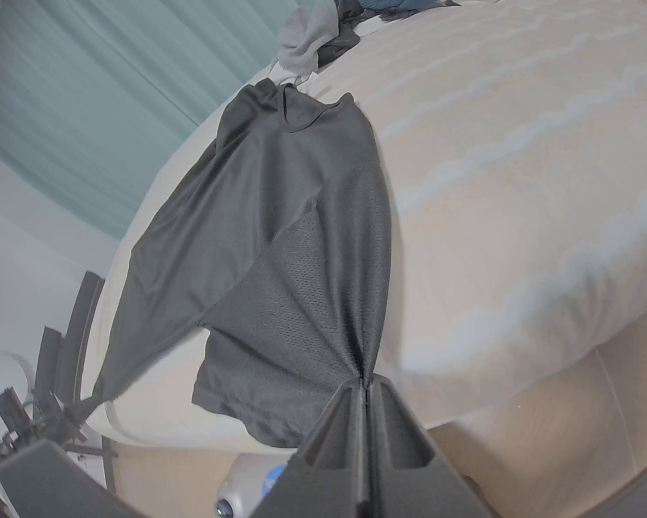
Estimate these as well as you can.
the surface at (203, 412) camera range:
0.147 m
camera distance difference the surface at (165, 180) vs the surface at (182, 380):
0.644 m
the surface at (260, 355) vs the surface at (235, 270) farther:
The surface at (235, 270)
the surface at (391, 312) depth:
0.101 m
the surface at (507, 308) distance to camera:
0.075 m
